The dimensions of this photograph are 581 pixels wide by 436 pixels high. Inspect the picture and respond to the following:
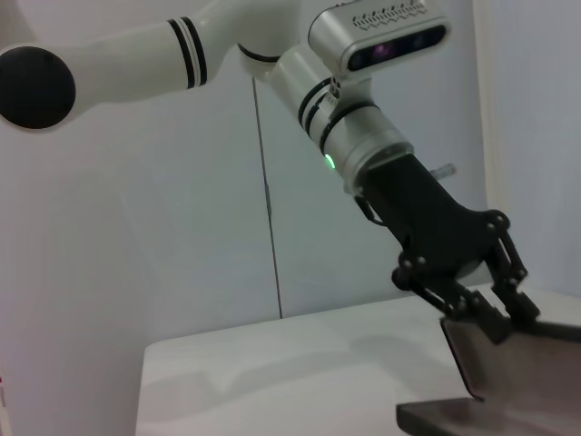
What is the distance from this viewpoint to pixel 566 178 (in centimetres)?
79.1

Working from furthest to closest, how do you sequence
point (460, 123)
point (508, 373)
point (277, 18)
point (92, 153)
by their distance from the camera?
1. point (460, 123)
2. point (92, 153)
3. point (277, 18)
4. point (508, 373)

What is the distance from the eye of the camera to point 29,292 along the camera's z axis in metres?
0.743

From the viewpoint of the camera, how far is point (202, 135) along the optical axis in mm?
794

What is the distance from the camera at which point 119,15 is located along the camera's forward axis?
743mm

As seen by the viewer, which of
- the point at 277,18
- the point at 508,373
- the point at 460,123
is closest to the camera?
the point at 508,373

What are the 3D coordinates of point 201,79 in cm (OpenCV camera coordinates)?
(-8.3, -12.2, 47.9)

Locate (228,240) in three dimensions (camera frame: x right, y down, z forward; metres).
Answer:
(-0.102, 0.031, 0.821)

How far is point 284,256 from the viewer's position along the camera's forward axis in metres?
0.851

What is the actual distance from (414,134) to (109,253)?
0.507 m

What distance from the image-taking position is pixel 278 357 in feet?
2.240

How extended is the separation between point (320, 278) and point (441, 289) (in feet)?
1.598

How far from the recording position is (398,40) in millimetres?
408

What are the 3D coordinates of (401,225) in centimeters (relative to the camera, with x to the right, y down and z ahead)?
(7.9, 0.5, 41.4)

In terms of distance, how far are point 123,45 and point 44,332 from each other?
47.7cm

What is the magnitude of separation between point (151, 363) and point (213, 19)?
1.428 feet

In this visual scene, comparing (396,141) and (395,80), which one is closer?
(396,141)

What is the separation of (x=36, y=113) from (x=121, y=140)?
369 millimetres

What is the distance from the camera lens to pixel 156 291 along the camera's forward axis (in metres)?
0.795

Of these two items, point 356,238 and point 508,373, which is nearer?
point 508,373

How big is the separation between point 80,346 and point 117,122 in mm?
315

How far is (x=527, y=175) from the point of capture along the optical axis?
868mm

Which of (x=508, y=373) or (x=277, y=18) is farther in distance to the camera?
(x=277, y=18)
